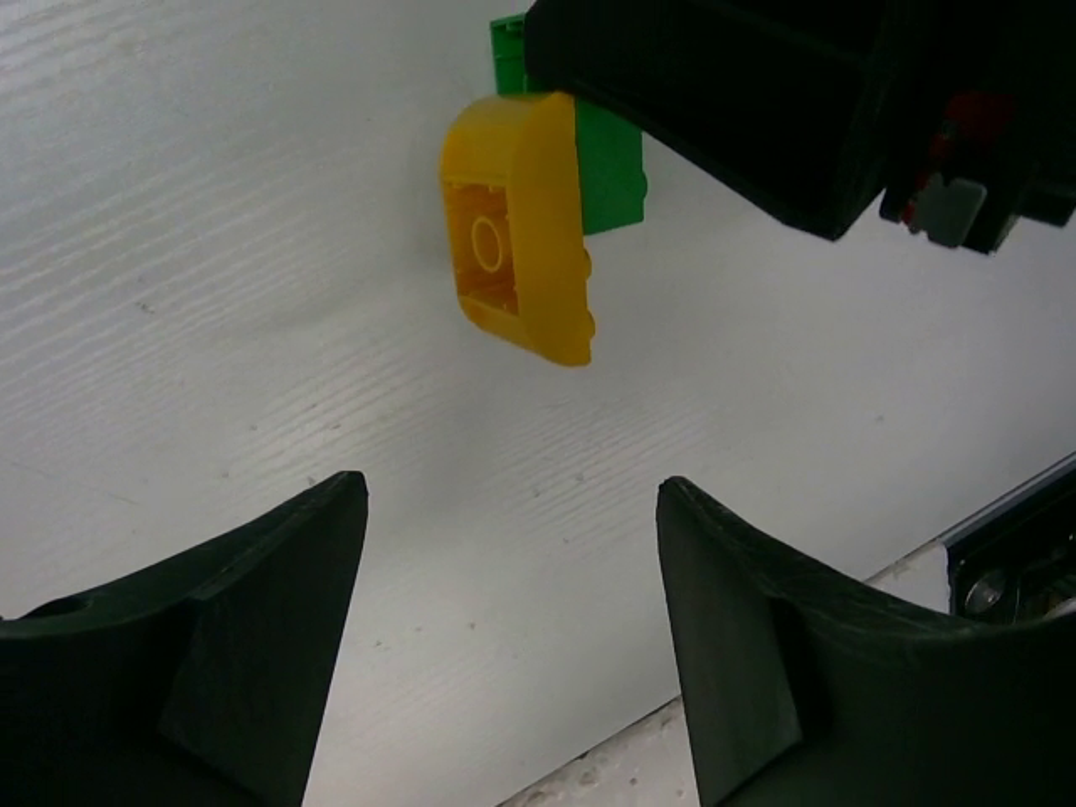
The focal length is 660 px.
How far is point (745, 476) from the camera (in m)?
0.269
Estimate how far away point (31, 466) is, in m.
0.176
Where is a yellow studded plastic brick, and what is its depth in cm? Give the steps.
Pixel: (510, 167)
Opposite edges: (503, 99), (527, 348)
Apparent size = sqrt((527 - 503)**2 + (348 - 99)**2) = 250 px
Real size ~ 5.7 cm
Depth = focal length * real size / apparent size = 660 * 5.7 / 250 = 15.0 cm
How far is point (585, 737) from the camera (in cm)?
30.4
